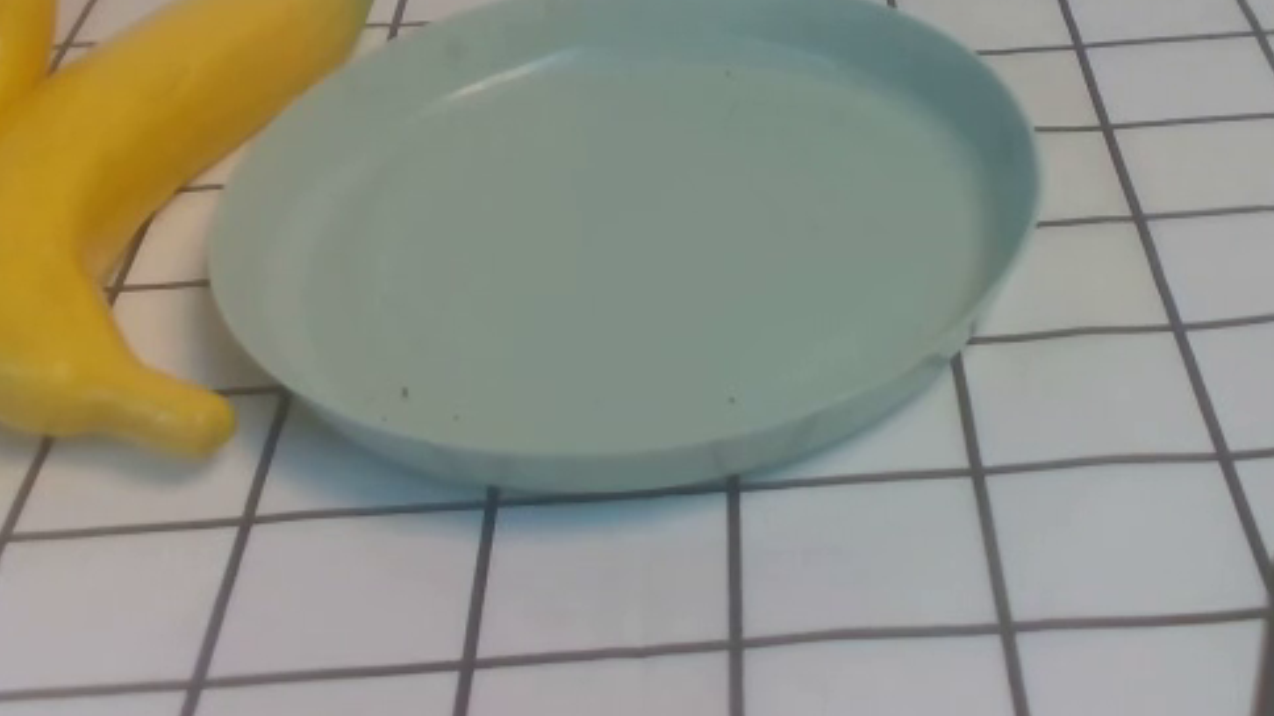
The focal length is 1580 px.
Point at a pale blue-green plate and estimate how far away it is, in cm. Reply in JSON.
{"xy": [625, 232], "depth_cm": 37.2}
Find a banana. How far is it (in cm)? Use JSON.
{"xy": [146, 111], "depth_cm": 36.7}
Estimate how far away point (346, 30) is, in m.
0.42
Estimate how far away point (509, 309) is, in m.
0.35
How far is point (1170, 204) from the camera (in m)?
0.38
